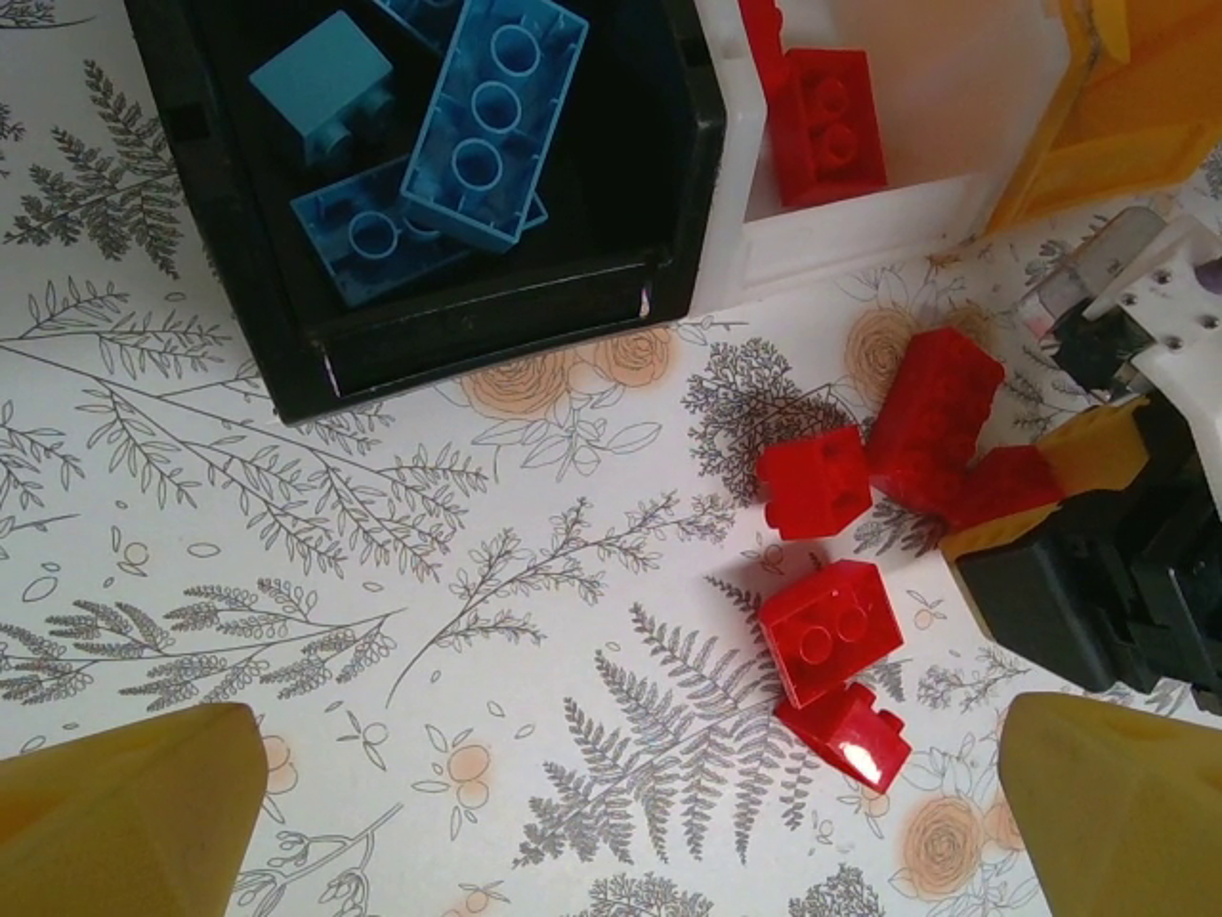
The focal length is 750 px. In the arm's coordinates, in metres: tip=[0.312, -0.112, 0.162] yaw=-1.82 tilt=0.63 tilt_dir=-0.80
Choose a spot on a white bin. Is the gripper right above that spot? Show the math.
White bin: pixel (898, 211)
Where the gripper would land: (462, 605)
Offset right in the picture ≈ 0.134 m
Offset up in the picture ≈ 0.125 m
Picture right, in the arm's axes = (cos(yaw), sin(yaw)) = (cos(-1.82), sin(-1.82)) = (-0.247, -0.969)
Picture up, in the arm's axes = (-sin(yaw), cos(yaw)) = (0.969, -0.247)
Move = offset right × picture right + offset up × picture up = 0.134 × (-0.247, -0.969) + 0.125 × (0.969, -0.247) = (0.088, -0.161) m
Target = tip + move = (0.312, -0.112) + (0.088, -0.161) = (0.400, -0.273) m
Length of the move = √(0.088² + (-0.161)²) = 0.183 m
Lined up (within 0.02 m)? 0.183 ≥ 0.02, so no
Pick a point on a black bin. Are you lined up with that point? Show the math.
Black bin: pixel (480, 335)
Where the gripper would land: (462, 605)
Offset right in the picture ≈ -0.001 m
Offset up in the picture ≈ 0.076 m
Picture right, in the arm's axes = (cos(yaw), sin(yaw)) = (cos(-1.82), sin(-1.82)) = (-0.247, -0.969)
Picture up, in the arm's axes = (-sin(yaw), cos(yaw)) = (0.969, -0.247)
Move = offset right × picture right + offset up × picture up = -0.001 × (-0.247, -0.969) + 0.076 × (0.969, -0.247) = (0.074, -0.018) m
Target = tip + move = (0.312, -0.112) + (0.074, -0.018) = (0.386, -0.130) m
Length of the move = √(0.074² + (-0.018)²) = 0.076 m
Lined up (within 0.02 m)? 0.076 ≥ 0.02, so no
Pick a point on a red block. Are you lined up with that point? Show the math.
Red block: pixel (827, 125)
Where the gripper would land: (462, 605)
Offset right in the picture ≈ 0.122 m
Offset up in the picture ≈ 0.161 m
Picture right, in the arm's axes = (cos(yaw), sin(yaw)) = (cos(-1.82), sin(-1.82)) = (-0.247, -0.969)
Picture up, in the arm's axes = (-sin(yaw), cos(yaw)) = (0.969, -0.247)
Move = offset right × picture right + offset up × picture up = 0.122 × (-0.247, -0.969) + 0.161 × (0.969, -0.247) = (0.126, -0.158) m
Target = tip + move = (0.312, -0.112) + (0.126, -0.158) = (0.438, -0.270) m
Length of the move = √(0.126² + (-0.158)²) = 0.202 m
Lined up (within 0.02 m)? 0.202 ≥ 0.02, so no
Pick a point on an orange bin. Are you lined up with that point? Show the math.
Orange bin: pixel (1127, 96)
Where the gripper would land: (462, 605)
Offset right in the picture ≈ 0.273 m
Offset up in the picture ≈ 0.198 m
Picture right, in the arm's axes = (cos(yaw), sin(yaw)) = (cos(-1.82), sin(-1.82)) = (-0.247, -0.969)
Picture up, in the arm's axes = (-sin(yaw), cos(yaw)) = (0.969, -0.247)
Move = offset right × picture right + offset up × picture up = 0.273 × (-0.247, -0.969) + 0.198 × (0.969, -0.247) = (0.124, -0.313) m
Target = tip + move = (0.312, -0.112) + (0.124, -0.313) = (0.436, -0.425) m
Length of the move = √(0.124² + (-0.313)²) = 0.337 m
Lined up (within 0.02 m)? 0.337 ≥ 0.02, so no
